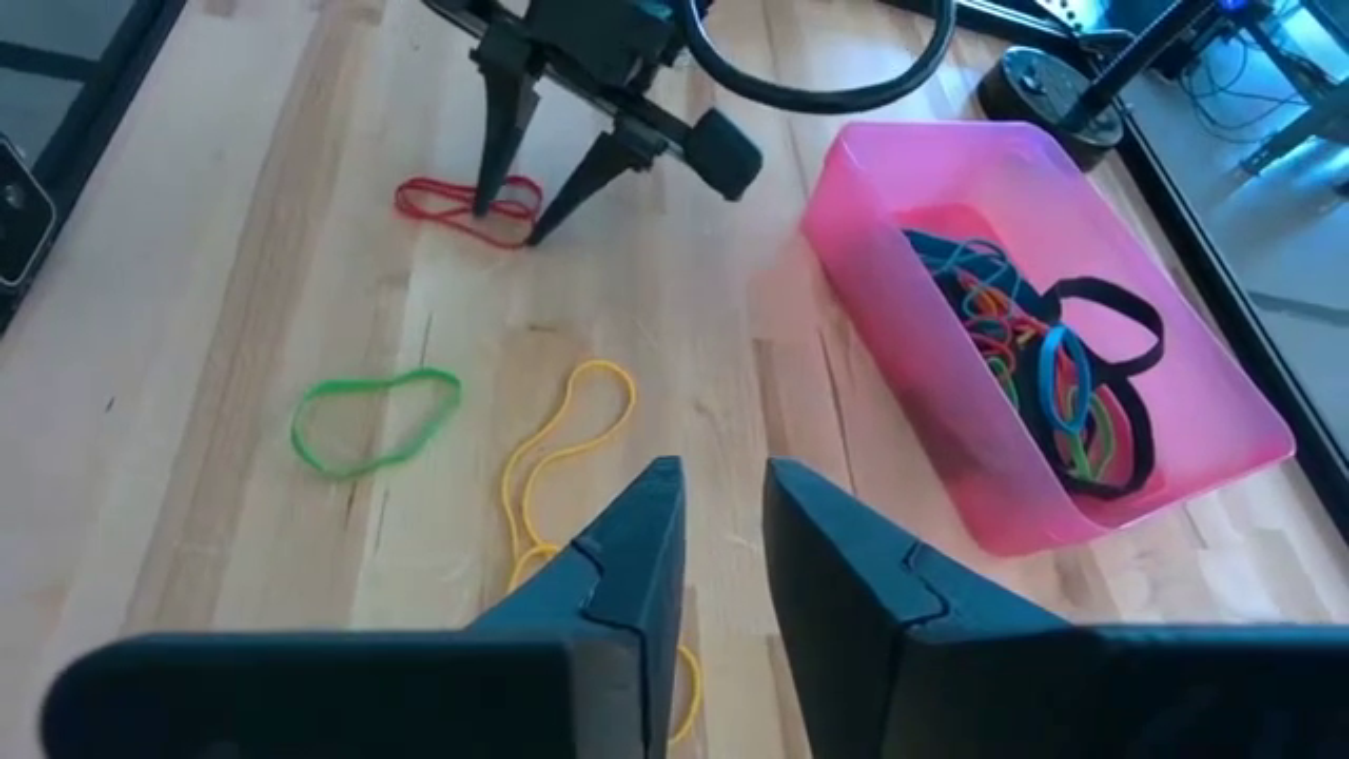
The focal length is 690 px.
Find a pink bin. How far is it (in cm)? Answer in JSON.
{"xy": [907, 317], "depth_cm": 36.3}
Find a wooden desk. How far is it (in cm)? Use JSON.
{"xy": [190, 275], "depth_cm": 29.6}
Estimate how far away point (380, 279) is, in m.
0.325
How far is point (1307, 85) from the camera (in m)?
3.149
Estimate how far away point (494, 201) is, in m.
0.371
